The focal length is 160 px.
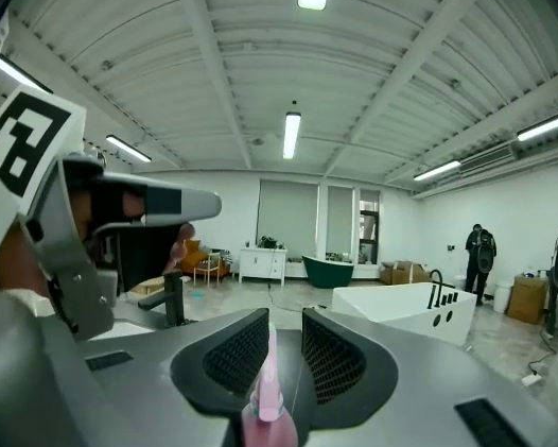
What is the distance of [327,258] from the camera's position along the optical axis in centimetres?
407.4

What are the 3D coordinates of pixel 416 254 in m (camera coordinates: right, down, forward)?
(4.185, 0.897, 3.908)

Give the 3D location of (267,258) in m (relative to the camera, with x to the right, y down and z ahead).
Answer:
(-0.238, 0.743, 3.332)

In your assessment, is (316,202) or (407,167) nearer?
(407,167)

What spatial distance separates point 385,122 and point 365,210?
8.786 feet

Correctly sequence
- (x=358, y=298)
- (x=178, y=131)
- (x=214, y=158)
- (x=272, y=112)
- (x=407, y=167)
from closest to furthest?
1. (x=358, y=298)
2. (x=272, y=112)
3. (x=178, y=131)
4. (x=407, y=167)
5. (x=214, y=158)

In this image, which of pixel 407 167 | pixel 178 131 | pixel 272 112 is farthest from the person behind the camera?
pixel 407 167

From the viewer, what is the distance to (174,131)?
8.184 feet

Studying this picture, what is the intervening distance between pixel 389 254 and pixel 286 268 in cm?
299.4

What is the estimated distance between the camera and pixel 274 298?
2632mm

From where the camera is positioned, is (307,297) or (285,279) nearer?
(307,297)

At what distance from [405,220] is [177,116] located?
5.956 m

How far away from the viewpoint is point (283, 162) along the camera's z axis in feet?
12.711

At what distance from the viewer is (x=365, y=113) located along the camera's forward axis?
1.831 m

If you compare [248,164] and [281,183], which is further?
[281,183]

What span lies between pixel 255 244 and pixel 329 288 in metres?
2.057

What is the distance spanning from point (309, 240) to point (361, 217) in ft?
5.509

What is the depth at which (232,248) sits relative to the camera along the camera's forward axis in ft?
12.885

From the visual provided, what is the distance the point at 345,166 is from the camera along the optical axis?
3.654 metres

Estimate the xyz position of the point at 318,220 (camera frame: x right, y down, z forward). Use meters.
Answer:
(1.025, -0.086, 4.048)

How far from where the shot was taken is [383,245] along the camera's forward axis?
3992mm

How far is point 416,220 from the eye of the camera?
398.5 cm

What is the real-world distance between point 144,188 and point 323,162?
13.237 ft
